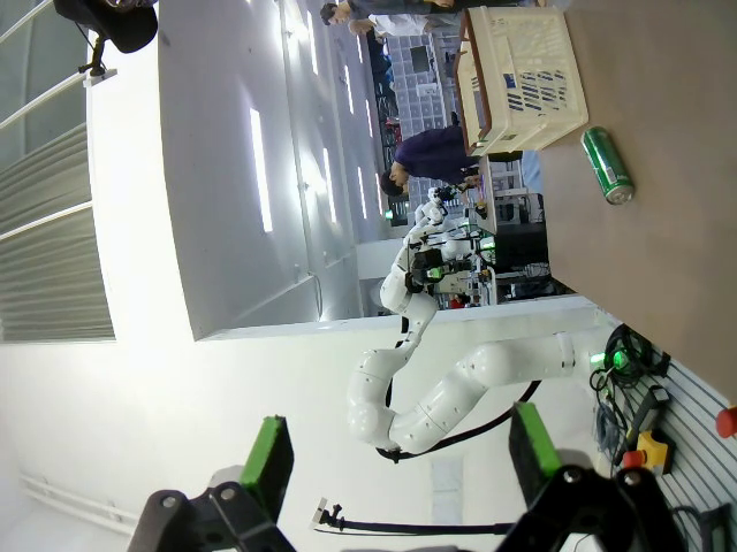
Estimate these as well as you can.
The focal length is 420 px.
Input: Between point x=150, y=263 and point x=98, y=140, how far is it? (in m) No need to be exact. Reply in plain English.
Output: It comes to 1.0 meters.
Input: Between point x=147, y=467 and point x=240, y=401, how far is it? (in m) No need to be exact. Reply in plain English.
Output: It comes to 0.8 meters.
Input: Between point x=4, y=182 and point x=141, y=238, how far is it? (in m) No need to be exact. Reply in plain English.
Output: It comes to 2.1 meters.
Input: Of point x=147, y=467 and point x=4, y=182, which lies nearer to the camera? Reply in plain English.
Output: I'd say point x=147, y=467.
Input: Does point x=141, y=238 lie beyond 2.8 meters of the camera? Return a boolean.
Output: False
